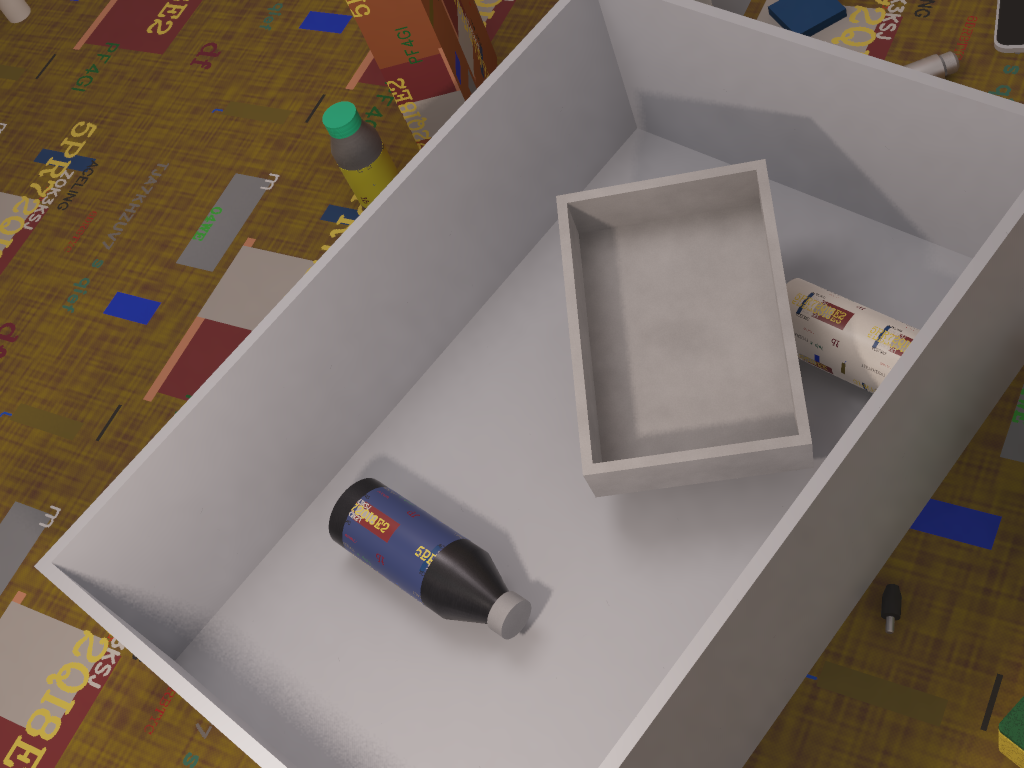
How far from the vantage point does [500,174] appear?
3.484 feet

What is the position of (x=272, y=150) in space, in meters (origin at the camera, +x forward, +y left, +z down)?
(1.304, 0.230, -0.224)

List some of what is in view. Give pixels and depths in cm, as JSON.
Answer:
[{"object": "tile", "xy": [807, 15], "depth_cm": 118.4}, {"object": "bin", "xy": [681, 332], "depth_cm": 97.6}]

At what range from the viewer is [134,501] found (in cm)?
91.3

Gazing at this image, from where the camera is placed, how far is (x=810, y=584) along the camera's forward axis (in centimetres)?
80.3

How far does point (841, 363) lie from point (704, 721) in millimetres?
298

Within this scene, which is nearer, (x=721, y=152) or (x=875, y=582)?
(x=875, y=582)

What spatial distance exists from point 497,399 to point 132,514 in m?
0.293

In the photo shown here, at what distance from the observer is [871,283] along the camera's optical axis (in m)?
1.019

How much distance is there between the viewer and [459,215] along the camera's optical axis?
1.045 metres

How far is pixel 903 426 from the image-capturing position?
0.811m

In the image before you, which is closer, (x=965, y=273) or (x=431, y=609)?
(x=965, y=273)

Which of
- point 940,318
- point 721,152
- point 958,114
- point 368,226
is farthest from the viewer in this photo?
point 721,152

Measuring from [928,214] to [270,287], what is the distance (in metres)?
0.559

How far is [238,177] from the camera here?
129.6 cm

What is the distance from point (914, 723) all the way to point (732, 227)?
0.371 metres

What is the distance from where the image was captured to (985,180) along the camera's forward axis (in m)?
0.926

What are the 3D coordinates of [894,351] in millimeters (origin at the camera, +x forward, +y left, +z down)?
(920, -259, -22)
